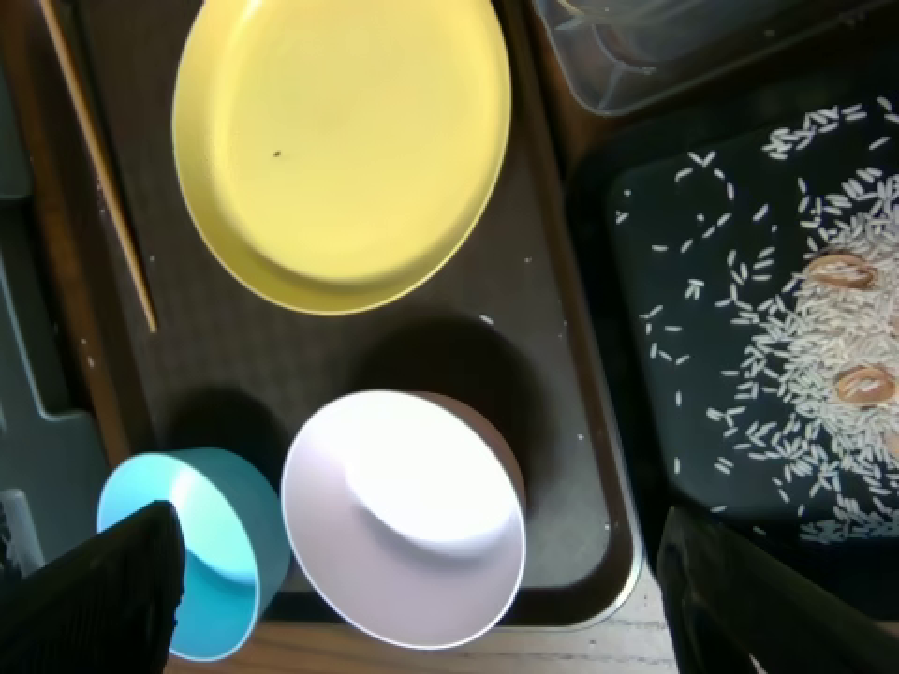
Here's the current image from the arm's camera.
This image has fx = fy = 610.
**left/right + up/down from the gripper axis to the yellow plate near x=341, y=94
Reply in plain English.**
In the wrist camera view, aligning the jaws with the yellow plate takes a move of 37 millimeters left and 54 millimeters up.

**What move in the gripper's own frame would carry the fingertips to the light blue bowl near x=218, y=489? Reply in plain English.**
The hand-frame displacement from the fingertips to the light blue bowl near x=218, y=489 is 101 millimeters left, 130 millimeters down and 177 millimeters forward.

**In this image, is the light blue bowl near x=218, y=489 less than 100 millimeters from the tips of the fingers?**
No.

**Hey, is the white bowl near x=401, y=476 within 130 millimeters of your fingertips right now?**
No.

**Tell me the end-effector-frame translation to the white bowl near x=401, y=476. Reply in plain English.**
The TCP reaches the white bowl near x=401, y=476 after a tool-frame translation of 7 millimeters left, 125 millimeters down and 181 millimeters forward.

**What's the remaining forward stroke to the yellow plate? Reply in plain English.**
Counting only the direction the gripper points, the yellow plate is ahead of the jaw tips by 250 millimeters.

